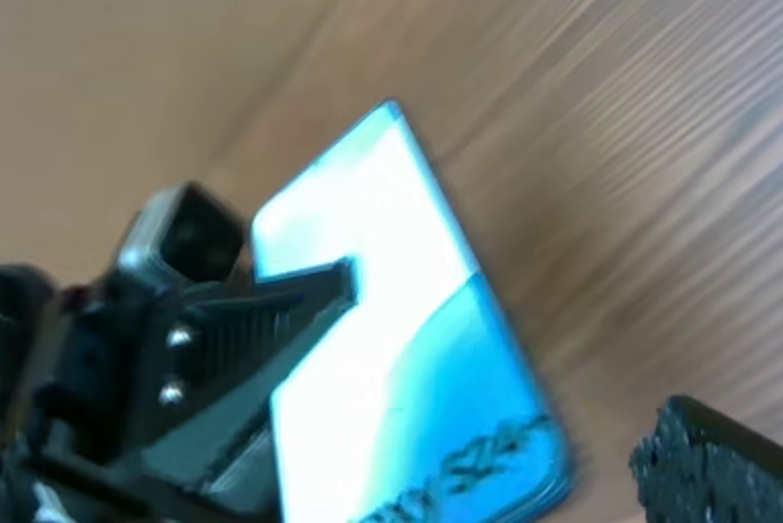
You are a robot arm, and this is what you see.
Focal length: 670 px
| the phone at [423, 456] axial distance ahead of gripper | 3.7 cm |
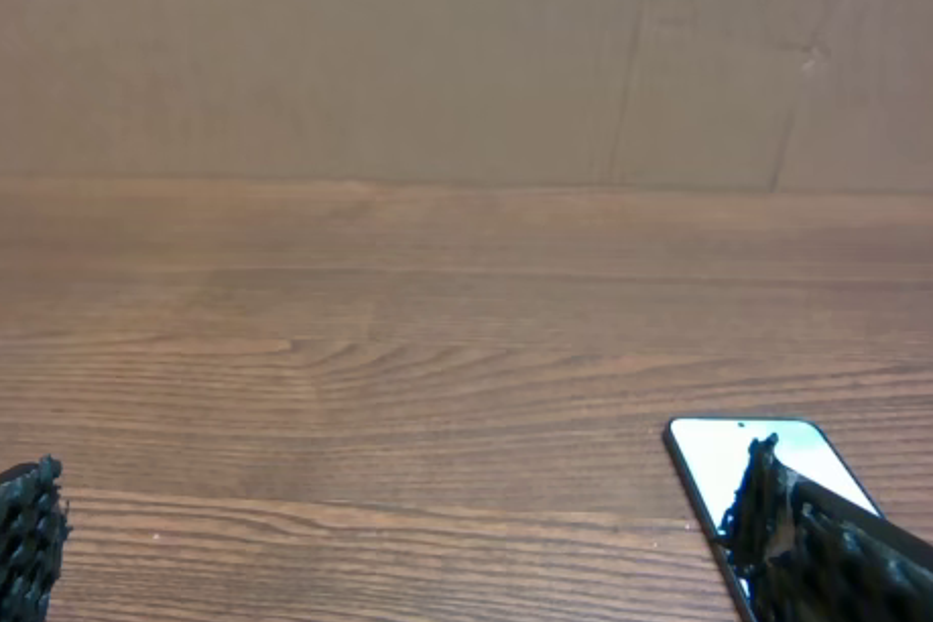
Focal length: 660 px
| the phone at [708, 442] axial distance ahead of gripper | 18.1 cm |
